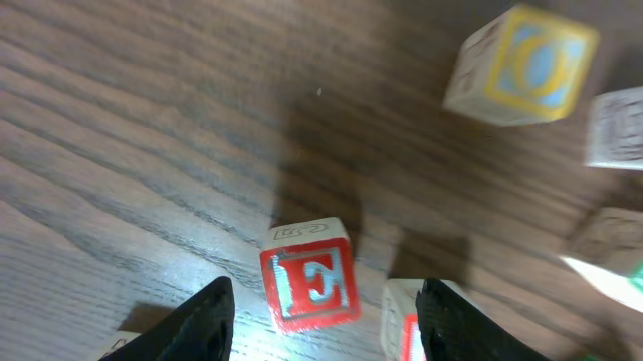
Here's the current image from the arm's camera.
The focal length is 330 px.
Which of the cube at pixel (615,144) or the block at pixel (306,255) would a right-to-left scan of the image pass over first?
The cube.

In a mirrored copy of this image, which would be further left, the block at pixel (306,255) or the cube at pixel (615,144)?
The cube.

